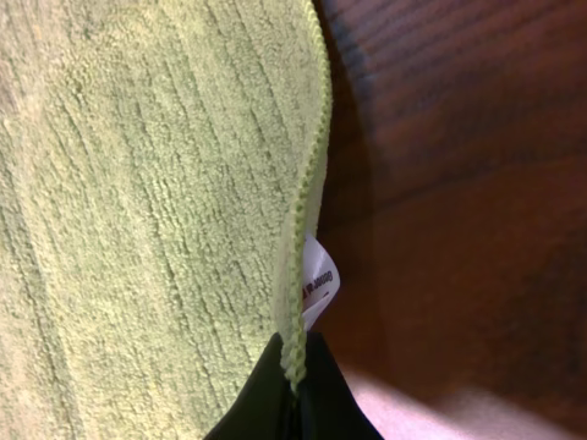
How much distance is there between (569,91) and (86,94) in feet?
0.47

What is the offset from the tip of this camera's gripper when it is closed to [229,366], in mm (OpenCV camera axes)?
(-20, 10, 27)

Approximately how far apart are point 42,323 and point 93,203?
0.06 meters

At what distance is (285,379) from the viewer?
2.73 inches

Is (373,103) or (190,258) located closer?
(373,103)

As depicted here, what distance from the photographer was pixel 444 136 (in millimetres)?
93

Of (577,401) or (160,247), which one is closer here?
(577,401)

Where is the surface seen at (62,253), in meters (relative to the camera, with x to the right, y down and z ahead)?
(-0.087, 0.013, 0.150)

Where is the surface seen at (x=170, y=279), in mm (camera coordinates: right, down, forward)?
(-40, 19, 129)

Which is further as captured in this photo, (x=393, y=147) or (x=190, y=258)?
(x=190, y=258)

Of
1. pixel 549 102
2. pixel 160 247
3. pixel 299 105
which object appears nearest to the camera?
pixel 549 102

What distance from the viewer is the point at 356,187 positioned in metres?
0.10

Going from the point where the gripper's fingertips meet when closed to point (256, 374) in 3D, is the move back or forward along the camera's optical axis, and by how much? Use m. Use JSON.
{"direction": "back", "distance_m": 0.024}

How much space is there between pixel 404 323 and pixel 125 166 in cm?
10.2

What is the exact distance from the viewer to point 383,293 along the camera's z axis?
0.332ft

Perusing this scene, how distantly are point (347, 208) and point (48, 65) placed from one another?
0.13 meters

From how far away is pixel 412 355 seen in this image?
99 millimetres

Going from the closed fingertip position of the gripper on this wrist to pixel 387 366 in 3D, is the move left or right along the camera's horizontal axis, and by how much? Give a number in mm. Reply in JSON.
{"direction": "right", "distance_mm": 24}

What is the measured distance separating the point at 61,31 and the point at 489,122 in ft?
0.48

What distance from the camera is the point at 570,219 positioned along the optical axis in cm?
8.4

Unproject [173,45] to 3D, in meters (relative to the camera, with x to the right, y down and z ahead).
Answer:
(-0.038, -0.055, 0.124)

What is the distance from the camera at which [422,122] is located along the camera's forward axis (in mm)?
95

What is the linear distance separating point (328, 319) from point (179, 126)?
0.244ft

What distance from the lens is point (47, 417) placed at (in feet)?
0.52

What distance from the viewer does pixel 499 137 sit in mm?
89

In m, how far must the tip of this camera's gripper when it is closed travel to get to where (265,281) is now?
0.03

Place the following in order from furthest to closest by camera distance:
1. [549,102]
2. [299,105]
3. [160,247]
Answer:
[160,247]
[299,105]
[549,102]
